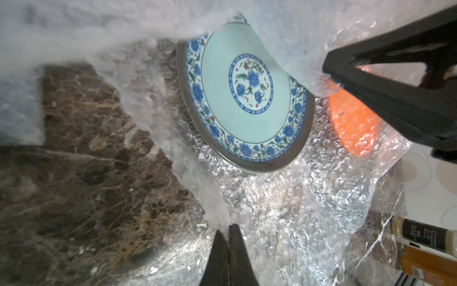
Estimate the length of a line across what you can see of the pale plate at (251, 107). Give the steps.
Physical size ~ 13.5 cm
Opposite edges: (189, 40), (294, 157)
Size in pixels = sqrt((294 - 189)**2 + (157 - 40)**2) = 157 px
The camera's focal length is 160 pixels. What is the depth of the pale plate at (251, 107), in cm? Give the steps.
Depth = focal length * physical size / size in pixels = 160 * 13.5 / 157 = 13.8 cm
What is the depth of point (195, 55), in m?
0.121
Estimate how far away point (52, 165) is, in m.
0.086
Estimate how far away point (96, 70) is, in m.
0.097
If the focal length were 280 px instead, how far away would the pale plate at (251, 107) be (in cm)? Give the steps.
Depth = focal length * physical size / size in pixels = 280 * 13.5 / 157 = 24.1 cm
